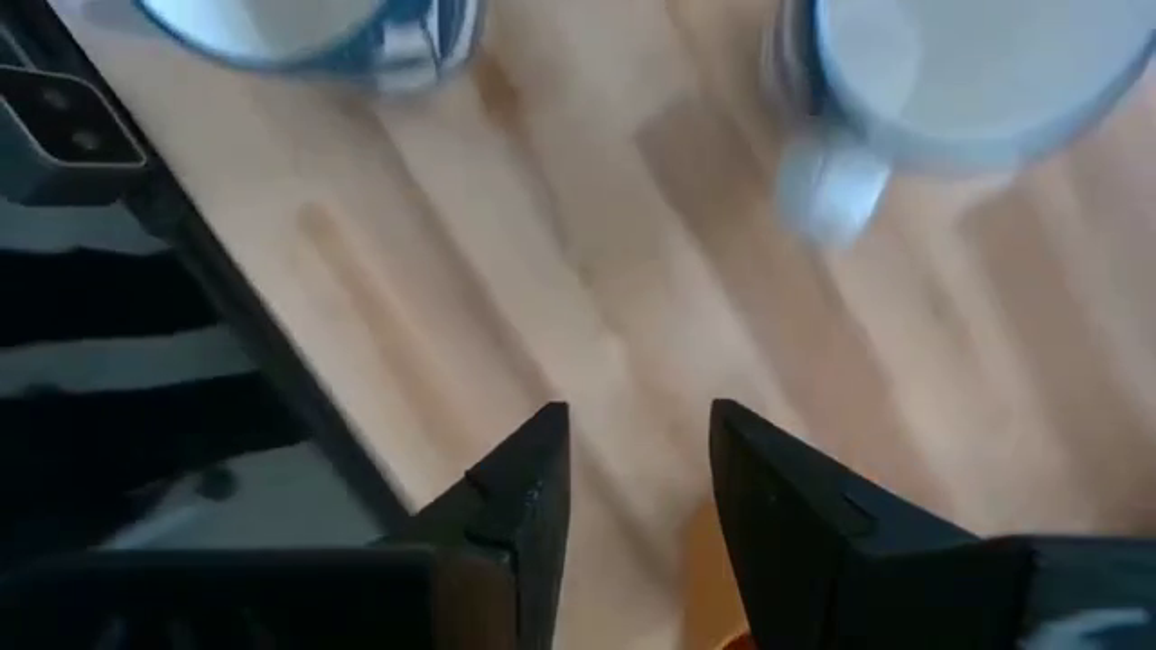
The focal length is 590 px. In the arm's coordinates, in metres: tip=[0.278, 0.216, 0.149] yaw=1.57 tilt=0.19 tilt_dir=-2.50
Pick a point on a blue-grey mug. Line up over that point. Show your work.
Blue-grey mug: at (383, 44)
Spot straight below the gripper: (652, 295)
Offset right in the picture ≈ -0.074 m
Offset up in the picture ≈ 0.083 m
Picture right, in the arm's axes = (cos(yaw), sin(yaw)) = (cos(1.57), sin(1.57)) = (0.001, 1.000)
Picture up, in the arm's axes = (-sin(yaw), cos(yaw)) = (-1.000, 0.001)
Move = offset right × picture right + offset up × picture up = -0.074 × (0.001, 1.000) + 0.083 × (-1.000, 0.001) = (-0.083, -0.074) m
New position = tip + move = (0.278, 0.216) + (-0.083, -0.074) = (0.195, 0.142) m
Distance to move = √((-0.083)² + (-0.074)²) = 0.111 m
Lined up before moving (within 0.02 m)? 0.111 ≥ 0.02, so no
